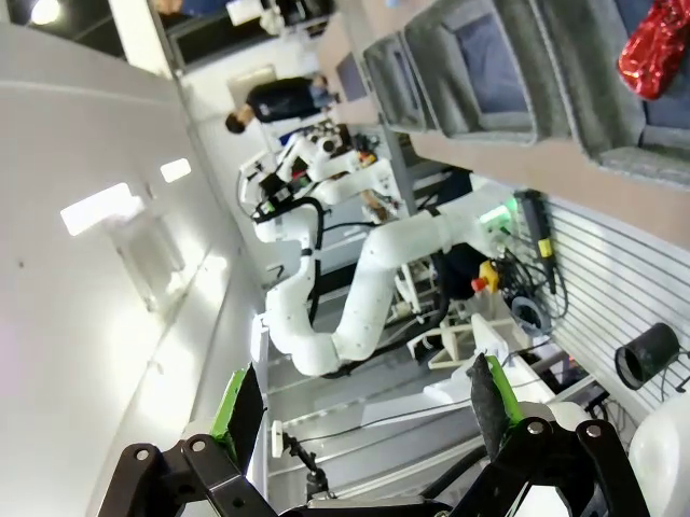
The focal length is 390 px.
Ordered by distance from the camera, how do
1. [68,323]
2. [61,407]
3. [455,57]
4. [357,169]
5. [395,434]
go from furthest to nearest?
[395,434], [357,169], [68,323], [61,407], [455,57]

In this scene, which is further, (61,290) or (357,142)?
(357,142)

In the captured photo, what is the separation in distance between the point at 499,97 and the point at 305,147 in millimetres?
1712

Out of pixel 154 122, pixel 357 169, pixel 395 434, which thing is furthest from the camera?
pixel 154 122

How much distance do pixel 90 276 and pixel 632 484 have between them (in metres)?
2.59

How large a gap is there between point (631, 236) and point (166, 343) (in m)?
2.88

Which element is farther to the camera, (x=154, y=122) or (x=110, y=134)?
(x=154, y=122)

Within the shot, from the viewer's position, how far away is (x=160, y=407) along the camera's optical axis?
7.537 feet

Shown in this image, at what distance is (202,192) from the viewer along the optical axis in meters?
4.73

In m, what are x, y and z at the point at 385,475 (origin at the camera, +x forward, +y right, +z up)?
(3.092, 0.377, -1.788)

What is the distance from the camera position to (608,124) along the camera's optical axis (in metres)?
0.31

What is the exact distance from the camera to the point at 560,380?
4.547 feet

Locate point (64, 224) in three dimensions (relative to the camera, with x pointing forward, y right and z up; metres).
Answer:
(1.954, -1.677, 0.273)

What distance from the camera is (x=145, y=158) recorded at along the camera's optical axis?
3372 millimetres

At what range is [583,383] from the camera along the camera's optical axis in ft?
2.58

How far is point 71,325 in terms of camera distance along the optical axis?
1765 millimetres

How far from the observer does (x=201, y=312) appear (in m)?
3.51

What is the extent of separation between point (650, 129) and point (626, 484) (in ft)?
1.21

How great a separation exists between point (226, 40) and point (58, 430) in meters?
5.37

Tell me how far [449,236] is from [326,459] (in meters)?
3.09

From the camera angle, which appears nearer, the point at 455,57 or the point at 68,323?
the point at 455,57

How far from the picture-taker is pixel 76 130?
2304 millimetres

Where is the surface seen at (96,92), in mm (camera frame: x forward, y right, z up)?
(2706, -2135, 1546)
